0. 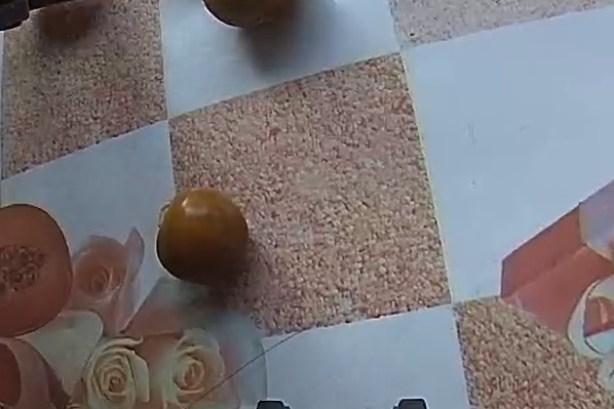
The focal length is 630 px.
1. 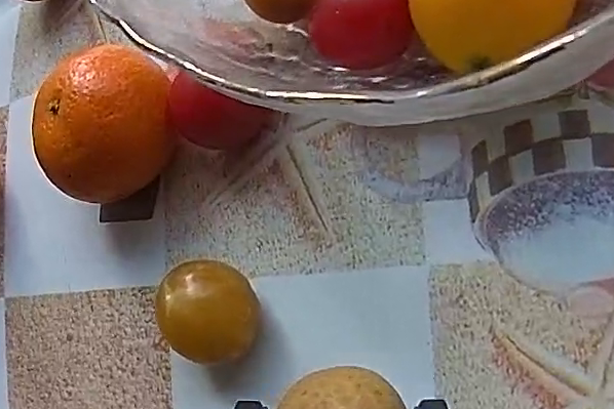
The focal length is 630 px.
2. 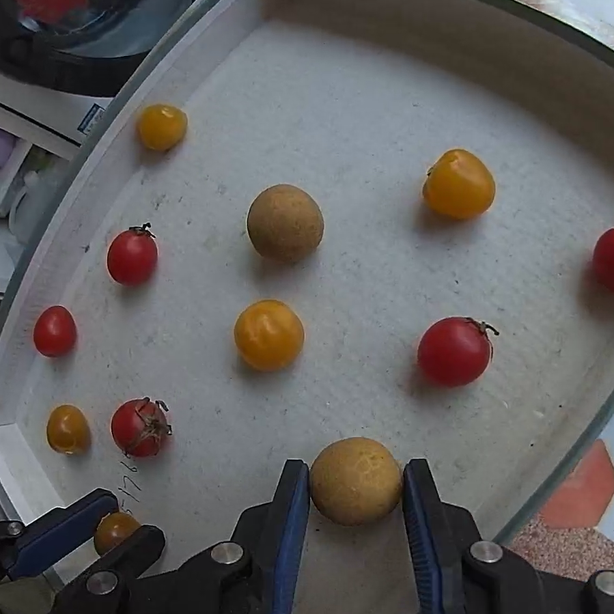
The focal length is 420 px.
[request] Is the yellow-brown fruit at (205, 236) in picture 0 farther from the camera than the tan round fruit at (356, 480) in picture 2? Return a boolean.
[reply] True
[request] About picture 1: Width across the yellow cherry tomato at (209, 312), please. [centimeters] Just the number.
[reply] 2.3
